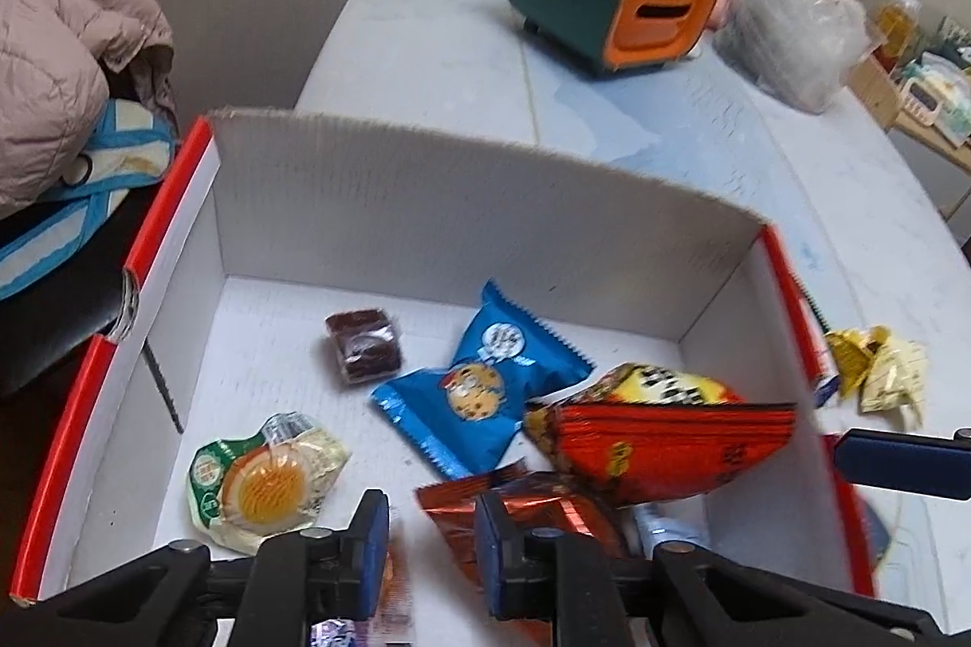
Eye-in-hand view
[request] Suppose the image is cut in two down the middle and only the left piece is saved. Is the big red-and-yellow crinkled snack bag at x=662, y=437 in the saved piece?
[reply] No.
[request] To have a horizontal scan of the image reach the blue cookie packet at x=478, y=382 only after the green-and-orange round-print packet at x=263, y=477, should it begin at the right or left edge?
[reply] Left.
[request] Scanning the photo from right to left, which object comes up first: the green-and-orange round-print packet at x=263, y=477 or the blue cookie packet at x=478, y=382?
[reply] The blue cookie packet.
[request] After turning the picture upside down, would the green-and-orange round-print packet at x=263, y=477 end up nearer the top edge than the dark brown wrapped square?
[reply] Yes.
